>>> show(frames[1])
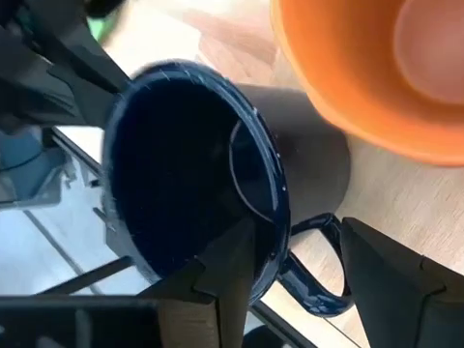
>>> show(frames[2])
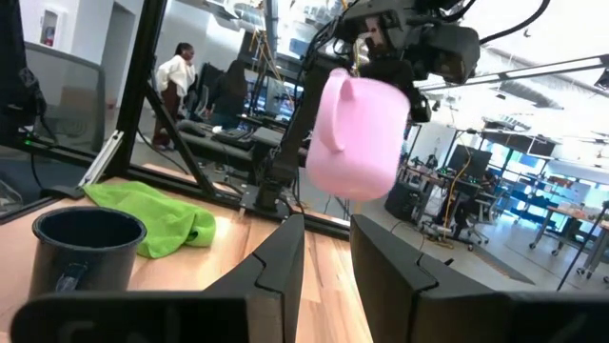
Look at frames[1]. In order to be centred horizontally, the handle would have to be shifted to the left.
